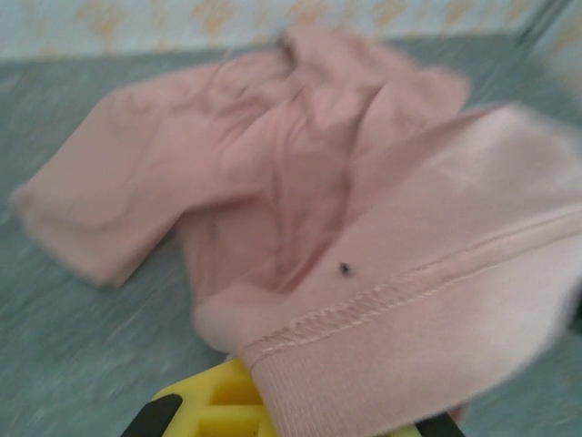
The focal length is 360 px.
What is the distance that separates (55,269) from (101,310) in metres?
0.060

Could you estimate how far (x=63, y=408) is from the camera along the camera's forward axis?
26.8 centimetres

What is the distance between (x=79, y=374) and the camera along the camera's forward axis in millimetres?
281

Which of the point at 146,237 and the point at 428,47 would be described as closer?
the point at 146,237

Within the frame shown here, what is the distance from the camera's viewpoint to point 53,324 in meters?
0.296

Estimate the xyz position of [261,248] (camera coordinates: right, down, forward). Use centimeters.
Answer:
(-2.5, 2.9, 36.1)

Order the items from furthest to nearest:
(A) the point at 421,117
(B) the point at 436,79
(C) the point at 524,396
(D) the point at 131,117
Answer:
1. (B) the point at 436,79
2. (A) the point at 421,117
3. (D) the point at 131,117
4. (C) the point at 524,396

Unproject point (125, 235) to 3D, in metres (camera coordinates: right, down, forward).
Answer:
(-0.156, 0.015, 0.345)

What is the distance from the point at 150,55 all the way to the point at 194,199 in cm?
25.7

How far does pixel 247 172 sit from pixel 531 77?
540mm

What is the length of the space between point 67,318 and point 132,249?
0.077 m

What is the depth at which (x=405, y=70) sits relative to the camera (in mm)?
541

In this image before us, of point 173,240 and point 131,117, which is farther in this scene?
point 131,117

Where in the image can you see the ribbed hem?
[391, 355]

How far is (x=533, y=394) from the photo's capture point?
330 mm

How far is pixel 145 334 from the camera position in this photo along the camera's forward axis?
0.304 m

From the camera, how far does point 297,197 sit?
0.389 meters

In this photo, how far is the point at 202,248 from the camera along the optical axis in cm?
35.0
